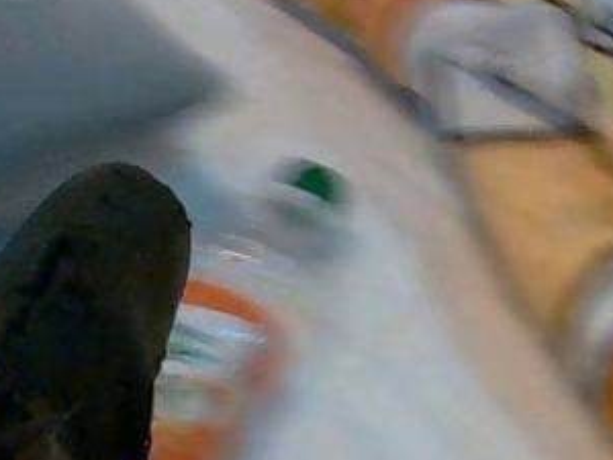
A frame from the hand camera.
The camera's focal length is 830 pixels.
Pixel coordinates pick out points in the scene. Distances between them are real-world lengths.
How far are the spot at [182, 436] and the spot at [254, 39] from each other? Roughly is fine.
0.30 metres
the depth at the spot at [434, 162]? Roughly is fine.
0.42 metres
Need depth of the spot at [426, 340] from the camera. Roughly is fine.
0.34 metres
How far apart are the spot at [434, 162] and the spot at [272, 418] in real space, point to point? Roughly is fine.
0.17 metres
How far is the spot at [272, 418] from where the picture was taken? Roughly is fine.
0.31 metres
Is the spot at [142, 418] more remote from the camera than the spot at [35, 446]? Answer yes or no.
yes
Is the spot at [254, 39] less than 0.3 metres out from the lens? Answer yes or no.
no
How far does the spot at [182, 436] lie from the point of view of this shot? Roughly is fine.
0.27 metres
